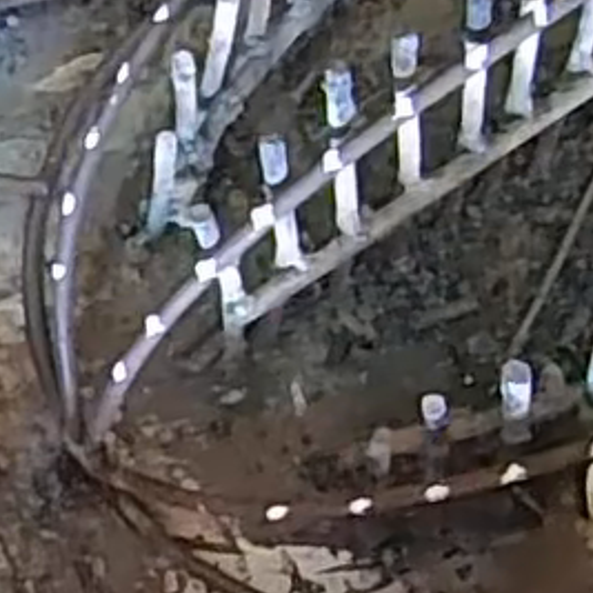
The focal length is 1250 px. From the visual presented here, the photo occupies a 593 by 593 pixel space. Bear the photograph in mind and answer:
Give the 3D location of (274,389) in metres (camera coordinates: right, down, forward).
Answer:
(-0.006, 0.027, 0.365)

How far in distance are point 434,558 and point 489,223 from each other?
0.341ft

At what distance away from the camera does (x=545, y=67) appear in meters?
0.332

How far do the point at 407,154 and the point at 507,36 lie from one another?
4.8 centimetres

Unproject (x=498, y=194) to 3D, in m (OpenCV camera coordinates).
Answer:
(0.063, -0.032, 0.385)

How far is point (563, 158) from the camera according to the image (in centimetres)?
38.9

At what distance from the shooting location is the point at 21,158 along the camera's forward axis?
1.265ft

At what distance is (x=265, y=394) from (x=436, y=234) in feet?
0.234

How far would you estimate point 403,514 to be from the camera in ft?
1.148

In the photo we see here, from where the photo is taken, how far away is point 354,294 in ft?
1.212

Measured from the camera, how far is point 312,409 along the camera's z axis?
0.362m

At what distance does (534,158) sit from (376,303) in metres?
0.070

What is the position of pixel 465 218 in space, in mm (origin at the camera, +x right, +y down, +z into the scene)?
(52, -24, 382)

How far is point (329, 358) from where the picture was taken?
0.367 m

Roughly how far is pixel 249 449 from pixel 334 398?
28 millimetres

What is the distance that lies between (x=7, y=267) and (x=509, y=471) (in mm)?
165

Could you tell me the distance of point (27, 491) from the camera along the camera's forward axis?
350mm

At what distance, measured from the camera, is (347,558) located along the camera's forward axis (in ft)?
1.140
